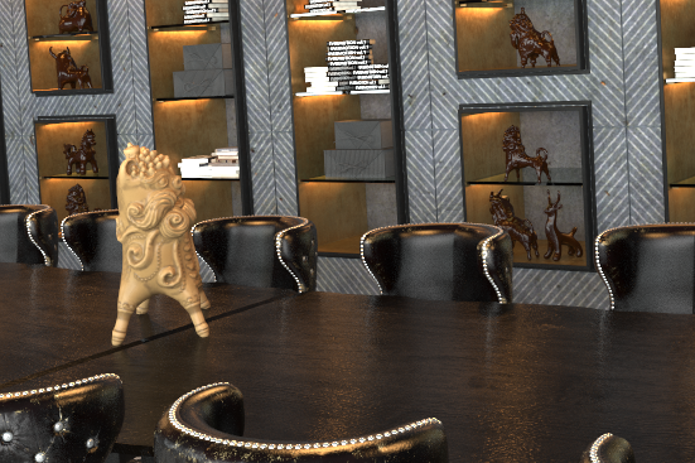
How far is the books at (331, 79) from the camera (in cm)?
641.8
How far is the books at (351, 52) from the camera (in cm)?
636.8
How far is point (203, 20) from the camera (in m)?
6.874
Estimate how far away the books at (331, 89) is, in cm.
640.2
